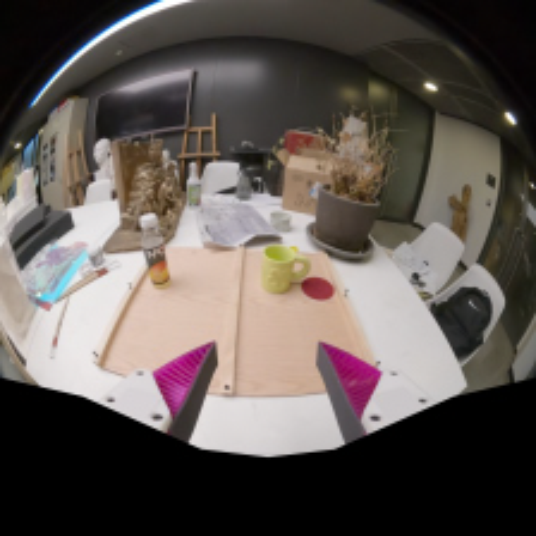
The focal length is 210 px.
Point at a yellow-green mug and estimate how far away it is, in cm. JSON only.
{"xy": [283, 269], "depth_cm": 47.5}
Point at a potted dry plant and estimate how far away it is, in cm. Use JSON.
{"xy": [350, 204], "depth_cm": 58.8}
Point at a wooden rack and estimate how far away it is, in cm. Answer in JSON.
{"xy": [147, 180], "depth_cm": 66.7}
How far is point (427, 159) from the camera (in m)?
2.647
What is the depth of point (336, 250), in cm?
65.0
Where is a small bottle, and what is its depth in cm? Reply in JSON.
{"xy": [156, 254], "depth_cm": 43.1}
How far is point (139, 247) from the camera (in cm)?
60.3
